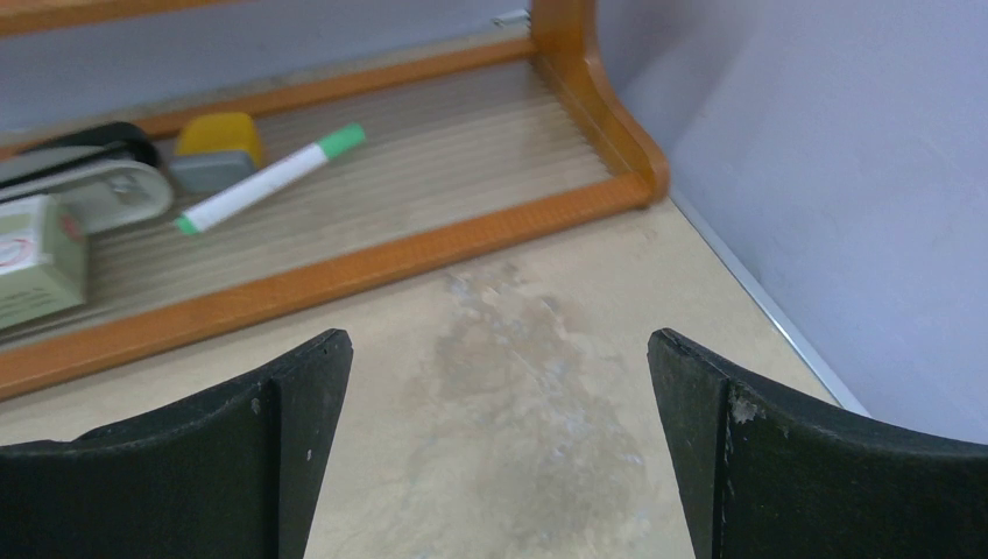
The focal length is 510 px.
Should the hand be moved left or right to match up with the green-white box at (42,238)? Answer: left
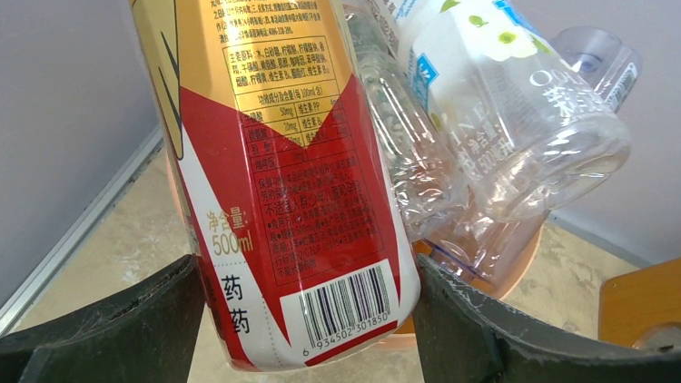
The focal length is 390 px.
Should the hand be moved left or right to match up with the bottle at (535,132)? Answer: right
